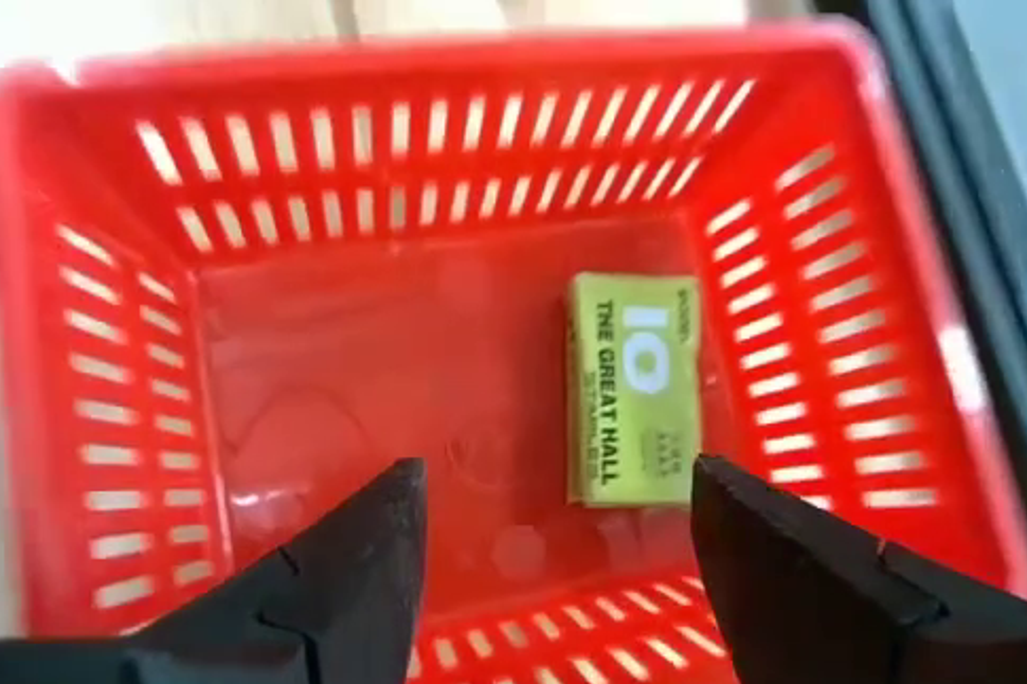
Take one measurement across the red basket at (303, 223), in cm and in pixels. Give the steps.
Physical size ≈ 15.8 cm
Edge pixels: (10, 430), (974, 368)
Size in the image = √((974 − 10)² + (430 − 368)²) = 966 px
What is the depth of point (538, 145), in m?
0.142
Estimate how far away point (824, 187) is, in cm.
14.4
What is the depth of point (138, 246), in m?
0.129
